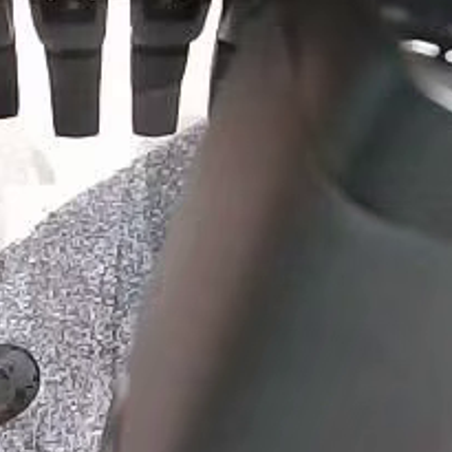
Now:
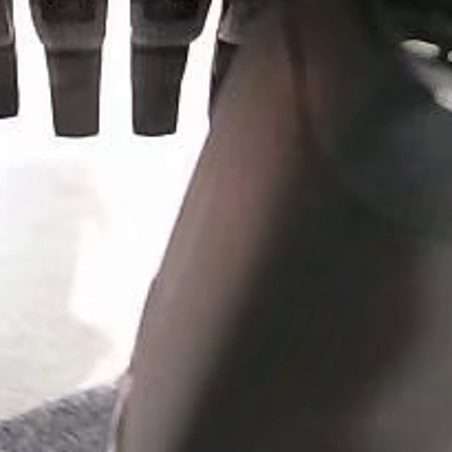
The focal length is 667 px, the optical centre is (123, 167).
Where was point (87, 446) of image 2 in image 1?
[26, 289]
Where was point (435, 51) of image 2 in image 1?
on the gripper
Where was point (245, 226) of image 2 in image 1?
on the gripper
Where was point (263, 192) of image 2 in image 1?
on the gripper
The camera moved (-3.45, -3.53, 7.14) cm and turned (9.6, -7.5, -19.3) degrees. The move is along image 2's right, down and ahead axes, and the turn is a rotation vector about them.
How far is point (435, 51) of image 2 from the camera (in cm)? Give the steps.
Same point in image 1: it moves with the camera, so can't triangulate
Depth ≈ 5.8 cm
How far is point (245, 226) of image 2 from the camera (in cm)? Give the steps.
Same point in image 1: it moves with the camera, so can't triangulate
Depth ≈ 6.9 cm
